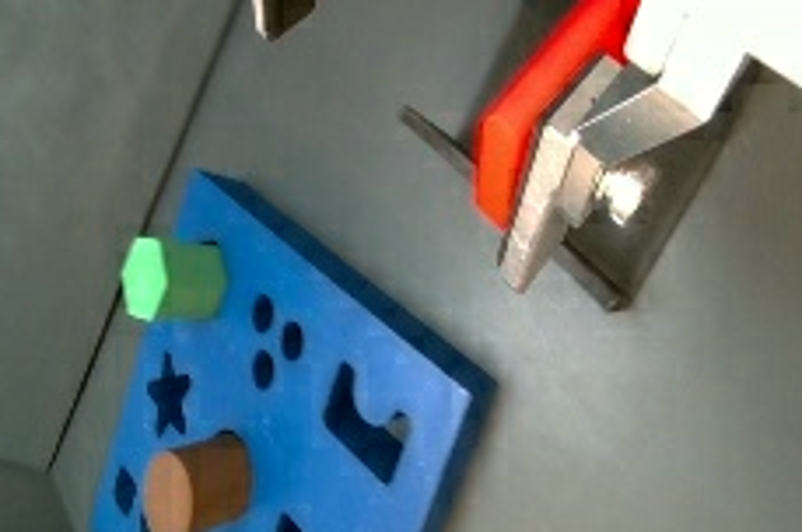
### How far off is the green peg from whoever took this picture, in cm? Answer in JSON.
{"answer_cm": 32.4}

### How long do you think the green peg is, in cm? Answer in JSON.
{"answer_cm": 6.2}

